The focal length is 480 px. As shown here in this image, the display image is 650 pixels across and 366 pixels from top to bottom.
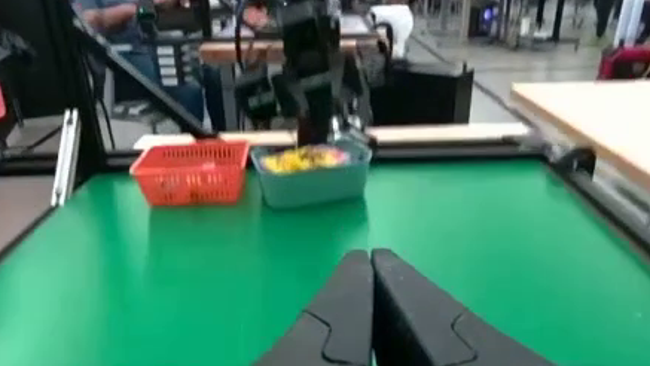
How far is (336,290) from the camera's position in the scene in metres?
0.082

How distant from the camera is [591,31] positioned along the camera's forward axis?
15.618ft

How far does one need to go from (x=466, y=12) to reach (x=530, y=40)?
73.4cm

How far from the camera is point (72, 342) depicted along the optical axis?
0.417m

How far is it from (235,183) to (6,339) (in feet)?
1.151

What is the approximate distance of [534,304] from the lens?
0.453 metres

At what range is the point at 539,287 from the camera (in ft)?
1.565

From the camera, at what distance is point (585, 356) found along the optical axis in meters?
0.388

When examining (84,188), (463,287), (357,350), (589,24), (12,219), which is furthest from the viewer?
(589,24)

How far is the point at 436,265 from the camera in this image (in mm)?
530

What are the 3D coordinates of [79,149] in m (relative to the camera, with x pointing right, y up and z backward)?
(-0.430, 0.058, -0.840)

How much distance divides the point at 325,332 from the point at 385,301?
0.058 ft

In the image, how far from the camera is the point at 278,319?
45.3 centimetres

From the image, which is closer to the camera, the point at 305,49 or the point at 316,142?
the point at 305,49

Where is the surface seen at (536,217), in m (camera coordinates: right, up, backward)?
(0.272, -0.045, -0.624)

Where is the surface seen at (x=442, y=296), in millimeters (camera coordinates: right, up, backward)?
(19, -19, -79)

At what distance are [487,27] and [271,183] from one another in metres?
5.051

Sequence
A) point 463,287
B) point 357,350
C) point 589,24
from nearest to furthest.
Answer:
point 357,350 < point 463,287 < point 589,24

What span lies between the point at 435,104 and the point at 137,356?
2970 mm

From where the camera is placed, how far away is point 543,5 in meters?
4.860

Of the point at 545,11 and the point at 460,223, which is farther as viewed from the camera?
the point at 545,11

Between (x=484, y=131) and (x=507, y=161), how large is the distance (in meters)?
0.129
